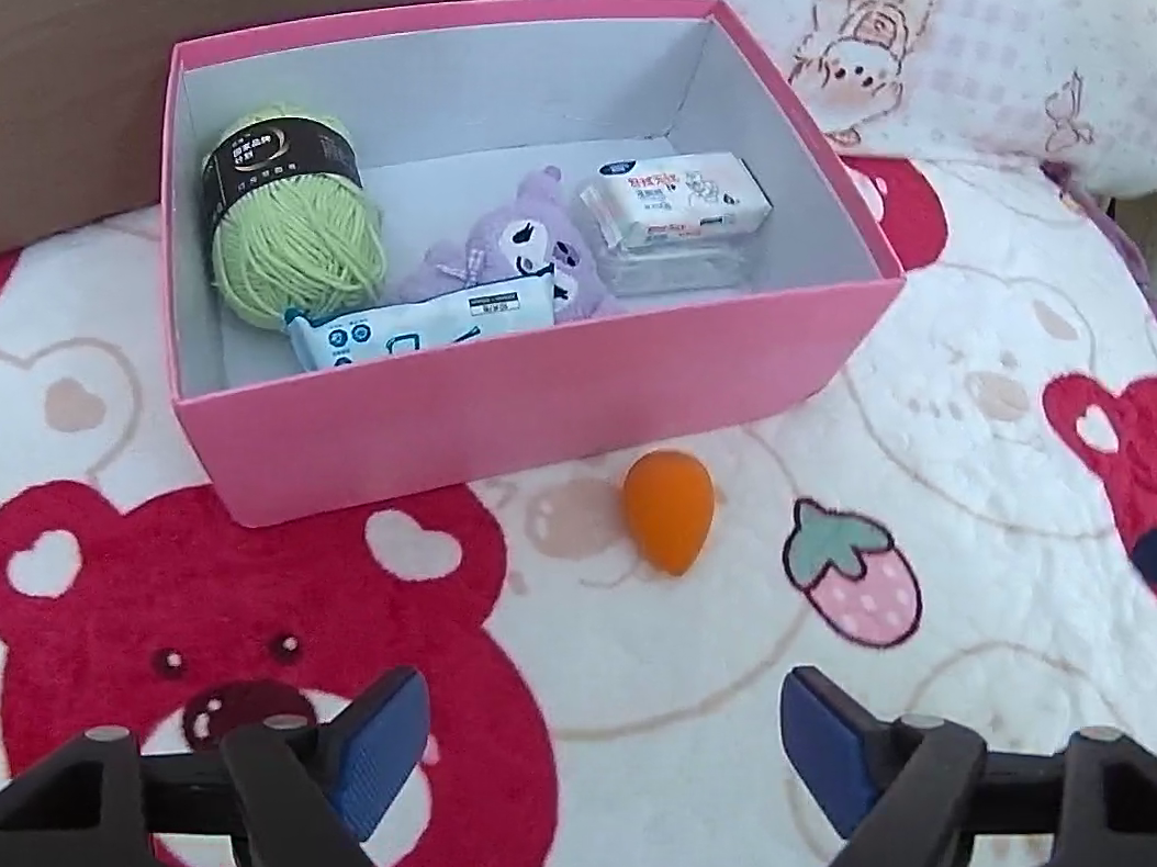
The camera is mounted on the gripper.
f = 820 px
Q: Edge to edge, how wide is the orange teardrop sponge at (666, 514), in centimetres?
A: It's about 4.0 cm across.
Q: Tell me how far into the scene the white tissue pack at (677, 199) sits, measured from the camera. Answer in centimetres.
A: The camera is 38.0 cm from the white tissue pack at (677, 199).
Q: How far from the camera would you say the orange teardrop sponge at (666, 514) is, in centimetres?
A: About 34.3 cm.
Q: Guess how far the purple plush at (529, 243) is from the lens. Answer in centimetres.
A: Around 37.0 cm.
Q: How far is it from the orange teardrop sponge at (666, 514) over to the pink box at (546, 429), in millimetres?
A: Approximately 61 mm.
